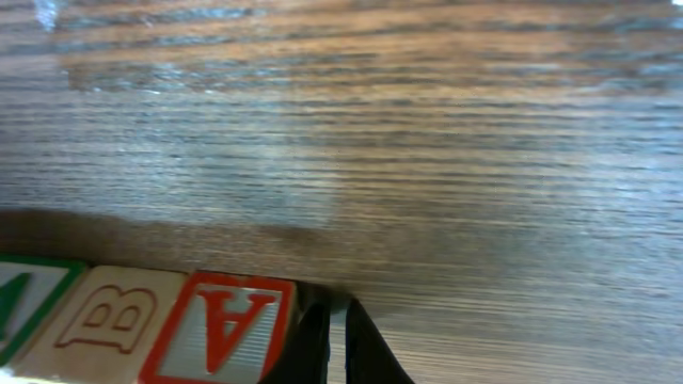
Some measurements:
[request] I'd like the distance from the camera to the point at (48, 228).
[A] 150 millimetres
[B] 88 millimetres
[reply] B
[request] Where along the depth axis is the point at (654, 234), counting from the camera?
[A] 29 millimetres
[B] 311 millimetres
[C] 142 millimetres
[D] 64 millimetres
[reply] D
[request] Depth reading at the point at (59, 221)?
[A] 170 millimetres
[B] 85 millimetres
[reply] B
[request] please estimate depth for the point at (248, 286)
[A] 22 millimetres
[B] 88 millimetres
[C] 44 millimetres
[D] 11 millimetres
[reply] B
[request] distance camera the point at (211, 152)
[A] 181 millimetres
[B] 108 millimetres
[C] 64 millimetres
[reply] C
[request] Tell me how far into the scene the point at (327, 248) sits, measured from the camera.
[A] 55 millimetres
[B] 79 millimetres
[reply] B
